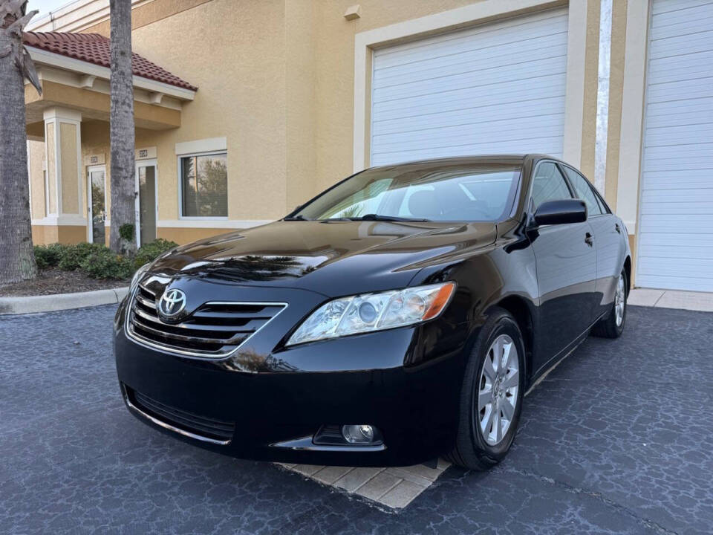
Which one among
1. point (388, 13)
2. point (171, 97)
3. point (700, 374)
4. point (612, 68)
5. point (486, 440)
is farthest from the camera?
point (171, 97)

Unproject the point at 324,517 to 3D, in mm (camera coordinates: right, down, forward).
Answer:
(-123, 948, 1909)

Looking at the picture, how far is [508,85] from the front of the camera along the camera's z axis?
7.95 metres

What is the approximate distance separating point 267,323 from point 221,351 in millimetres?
211

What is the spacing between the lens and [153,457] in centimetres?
240

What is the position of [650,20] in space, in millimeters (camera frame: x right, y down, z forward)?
(3951, -3322, 6770)

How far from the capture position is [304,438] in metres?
1.81

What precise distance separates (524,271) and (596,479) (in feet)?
3.15

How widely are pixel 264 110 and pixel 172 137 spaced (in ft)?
9.99

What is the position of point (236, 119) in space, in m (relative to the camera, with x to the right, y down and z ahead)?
(-2.50, -3.08, 10.48)

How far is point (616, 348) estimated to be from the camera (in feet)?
13.9

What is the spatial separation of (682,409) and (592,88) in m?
5.50

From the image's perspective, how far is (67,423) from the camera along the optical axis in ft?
9.12

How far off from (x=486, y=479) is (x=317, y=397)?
934 mm

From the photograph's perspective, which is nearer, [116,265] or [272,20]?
[116,265]

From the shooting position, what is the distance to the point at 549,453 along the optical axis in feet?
7.92

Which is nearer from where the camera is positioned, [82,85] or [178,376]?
[178,376]

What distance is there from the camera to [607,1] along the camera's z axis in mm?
6840

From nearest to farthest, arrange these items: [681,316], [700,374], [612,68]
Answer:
[700,374] < [681,316] < [612,68]

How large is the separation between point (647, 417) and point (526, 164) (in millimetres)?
1607

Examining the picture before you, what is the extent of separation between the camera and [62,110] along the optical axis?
9.91 meters

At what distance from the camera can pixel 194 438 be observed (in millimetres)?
1971

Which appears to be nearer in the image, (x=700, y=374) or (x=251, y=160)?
(x=700, y=374)
